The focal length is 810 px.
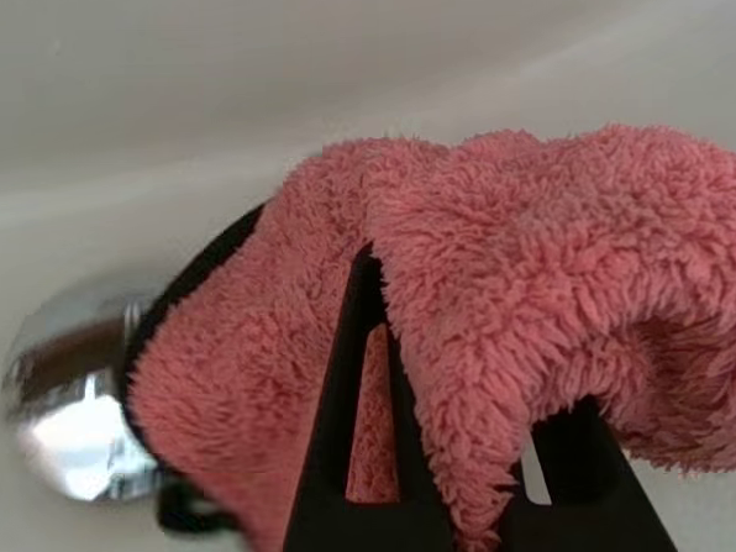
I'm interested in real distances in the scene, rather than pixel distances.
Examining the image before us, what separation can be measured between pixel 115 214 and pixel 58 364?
5.4cm

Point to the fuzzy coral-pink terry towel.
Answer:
(634, 262)

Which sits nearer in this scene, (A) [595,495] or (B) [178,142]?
(A) [595,495]

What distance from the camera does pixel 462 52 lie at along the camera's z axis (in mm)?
254

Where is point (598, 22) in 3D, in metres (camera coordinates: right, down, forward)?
(0.073, -0.080, 0.255)

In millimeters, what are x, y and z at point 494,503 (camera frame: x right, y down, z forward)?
(13, 23, 81)

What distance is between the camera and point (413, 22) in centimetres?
25.2

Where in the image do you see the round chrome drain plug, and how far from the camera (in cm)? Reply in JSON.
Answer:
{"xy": [72, 410], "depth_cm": 21.6}

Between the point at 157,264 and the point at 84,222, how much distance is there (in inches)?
1.13

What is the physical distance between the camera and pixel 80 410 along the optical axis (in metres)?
0.216

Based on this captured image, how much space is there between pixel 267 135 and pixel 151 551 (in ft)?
0.423

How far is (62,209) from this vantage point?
0.253 meters

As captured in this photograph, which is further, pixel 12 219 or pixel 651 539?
pixel 12 219

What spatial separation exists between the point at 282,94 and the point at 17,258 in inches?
3.81

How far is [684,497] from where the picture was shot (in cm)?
21.3

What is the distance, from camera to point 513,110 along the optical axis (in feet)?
0.829

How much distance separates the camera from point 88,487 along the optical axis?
216 mm

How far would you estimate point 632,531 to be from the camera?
0.077 metres
